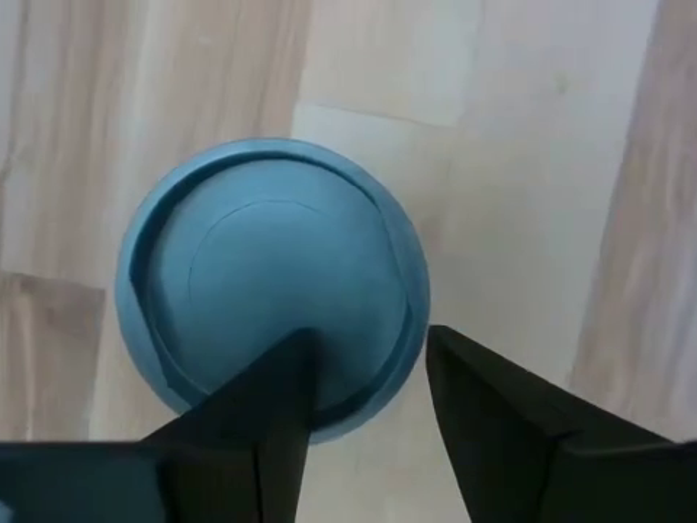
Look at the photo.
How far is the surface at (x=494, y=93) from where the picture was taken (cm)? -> 11.2 centimetres
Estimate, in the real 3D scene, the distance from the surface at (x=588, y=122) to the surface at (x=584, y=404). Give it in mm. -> 73 millimetres
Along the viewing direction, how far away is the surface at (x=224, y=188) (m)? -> 0.101 metres
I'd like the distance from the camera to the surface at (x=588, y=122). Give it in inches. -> 4.5 inches
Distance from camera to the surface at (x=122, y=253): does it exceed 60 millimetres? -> yes
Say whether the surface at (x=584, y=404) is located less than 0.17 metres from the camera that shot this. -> yes
